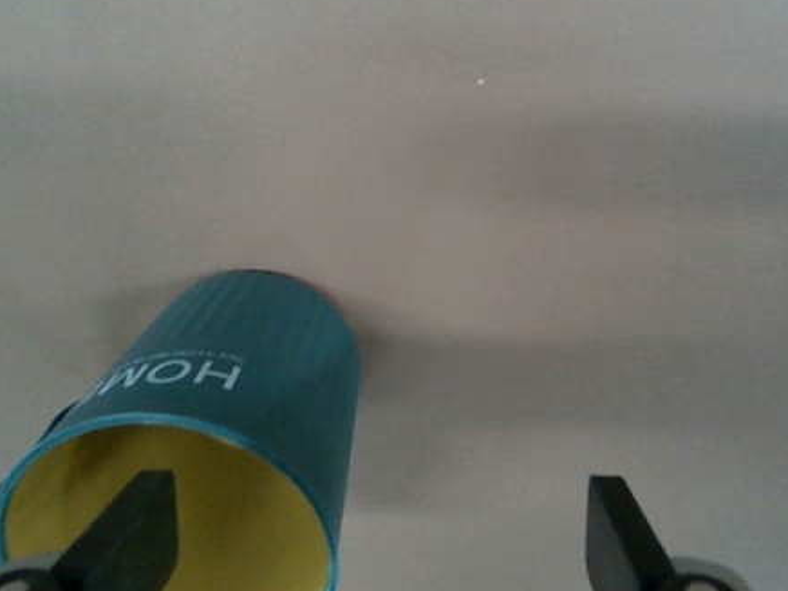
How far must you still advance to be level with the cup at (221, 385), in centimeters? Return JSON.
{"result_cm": 1.8}
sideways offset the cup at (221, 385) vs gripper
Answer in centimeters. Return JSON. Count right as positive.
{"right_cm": -4.4}
